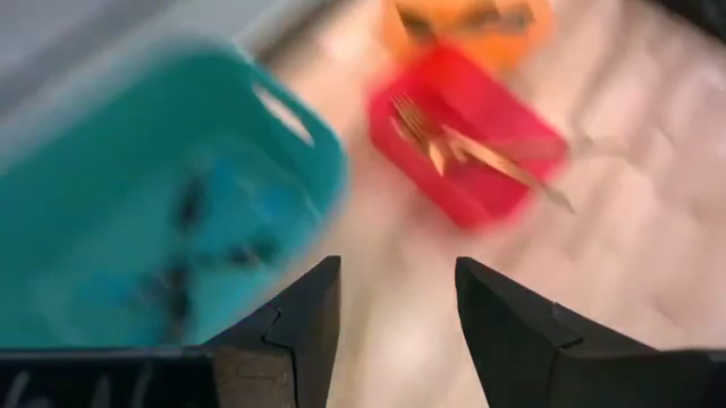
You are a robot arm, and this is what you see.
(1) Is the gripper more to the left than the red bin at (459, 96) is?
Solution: Yes.
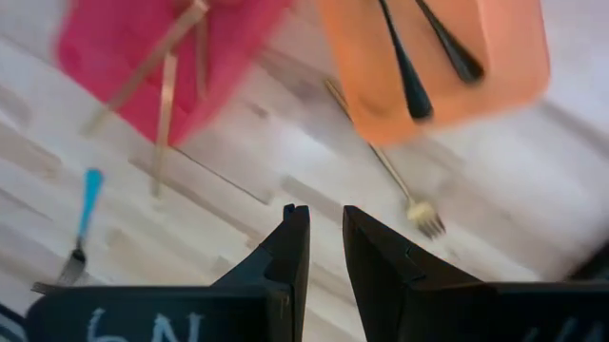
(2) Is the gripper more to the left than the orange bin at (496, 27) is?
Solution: Yes.
